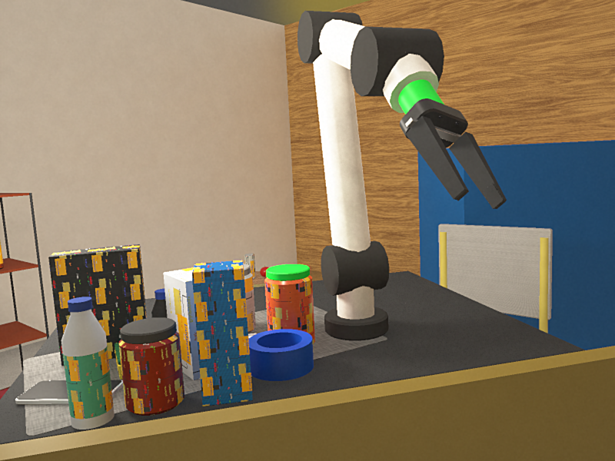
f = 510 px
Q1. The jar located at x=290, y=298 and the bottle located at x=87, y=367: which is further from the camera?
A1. jar

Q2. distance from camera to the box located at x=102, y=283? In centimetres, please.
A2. 91

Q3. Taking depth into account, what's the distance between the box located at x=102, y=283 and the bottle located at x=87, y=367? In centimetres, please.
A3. 27

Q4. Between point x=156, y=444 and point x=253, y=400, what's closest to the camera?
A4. point x=156, y=444

